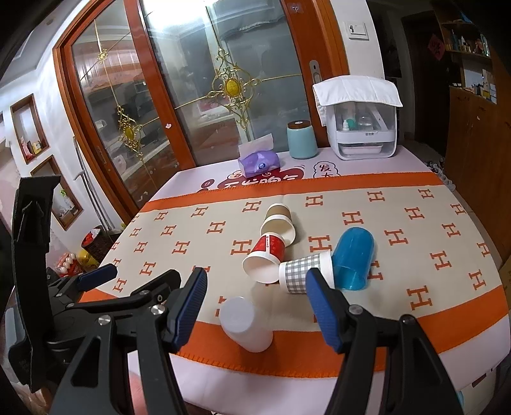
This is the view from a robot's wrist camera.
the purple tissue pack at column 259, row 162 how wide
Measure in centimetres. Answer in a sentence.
The real width of the purple tissue pack at column 259, row 162 is roughly 8 cm.
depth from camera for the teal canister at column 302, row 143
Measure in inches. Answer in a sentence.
The camera sees the teal canister at column 302, row 143 at a depth of 26 in.
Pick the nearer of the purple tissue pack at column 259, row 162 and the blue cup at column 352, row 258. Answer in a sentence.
In the comparison between the purple tissue pack at column 259, row 162 and the blue cup at column 352, row 258, the closer to the camera is the blue cup.
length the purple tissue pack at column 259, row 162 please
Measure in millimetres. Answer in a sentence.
A ruler laid along the purple tissue pack at column 259, row 162 would read about 140 mm.
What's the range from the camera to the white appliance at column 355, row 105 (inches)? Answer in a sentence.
The z-distance from the camera to the white appliance at column 355, row 105 is 20 in.
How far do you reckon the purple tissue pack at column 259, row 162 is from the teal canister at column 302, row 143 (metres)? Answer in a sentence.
The estimated distance from the teal canister at column 302, row 143 to the purple tissue pack at column 259, row 162 is 0.17 m.
